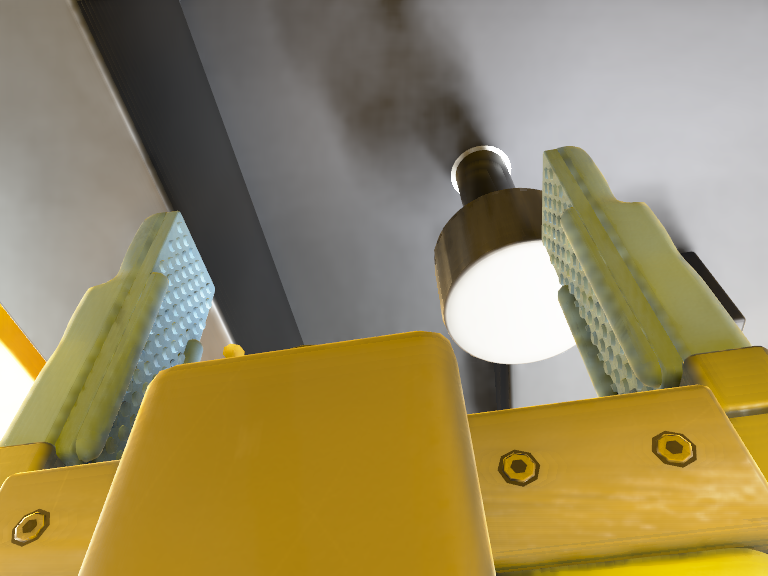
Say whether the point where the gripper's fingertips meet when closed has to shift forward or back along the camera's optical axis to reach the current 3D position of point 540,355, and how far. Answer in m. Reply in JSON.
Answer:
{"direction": "forward", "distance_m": 0.036}

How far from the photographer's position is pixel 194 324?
15.0 cm

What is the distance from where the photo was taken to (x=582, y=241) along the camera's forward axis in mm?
115

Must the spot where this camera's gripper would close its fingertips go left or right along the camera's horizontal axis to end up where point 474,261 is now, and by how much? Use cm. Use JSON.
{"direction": "right", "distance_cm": 3.1}

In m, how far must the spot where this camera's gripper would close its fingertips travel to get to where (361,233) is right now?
0.109

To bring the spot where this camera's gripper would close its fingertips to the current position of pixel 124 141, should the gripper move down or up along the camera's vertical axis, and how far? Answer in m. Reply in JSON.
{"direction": "up", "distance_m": 0.022}

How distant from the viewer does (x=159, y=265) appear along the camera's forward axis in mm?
136

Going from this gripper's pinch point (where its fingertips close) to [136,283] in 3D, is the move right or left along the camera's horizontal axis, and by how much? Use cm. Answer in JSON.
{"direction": "left", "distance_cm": 5.1}

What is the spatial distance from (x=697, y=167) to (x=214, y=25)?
0.206m

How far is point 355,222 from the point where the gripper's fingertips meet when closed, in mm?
105

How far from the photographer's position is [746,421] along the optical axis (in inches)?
3.09

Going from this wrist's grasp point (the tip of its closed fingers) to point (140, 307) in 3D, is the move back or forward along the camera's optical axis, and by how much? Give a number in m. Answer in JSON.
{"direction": "back", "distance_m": 0.035}

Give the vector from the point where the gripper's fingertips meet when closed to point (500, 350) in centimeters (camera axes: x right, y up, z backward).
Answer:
(4.4, -3.8, -3.4)

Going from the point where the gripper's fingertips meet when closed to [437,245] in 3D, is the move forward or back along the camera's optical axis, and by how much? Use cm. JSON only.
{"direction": "forward", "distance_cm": 4.1}

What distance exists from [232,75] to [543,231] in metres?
0.136

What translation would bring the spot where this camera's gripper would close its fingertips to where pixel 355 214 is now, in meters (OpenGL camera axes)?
(-0.008, 0.016, -0.102)

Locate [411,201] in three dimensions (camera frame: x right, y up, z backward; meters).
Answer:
(0.012, 0.038, -0.255)

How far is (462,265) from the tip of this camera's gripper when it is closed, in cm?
3.4

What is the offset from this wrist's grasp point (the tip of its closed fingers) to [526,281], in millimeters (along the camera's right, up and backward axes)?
(48, -15, -16)
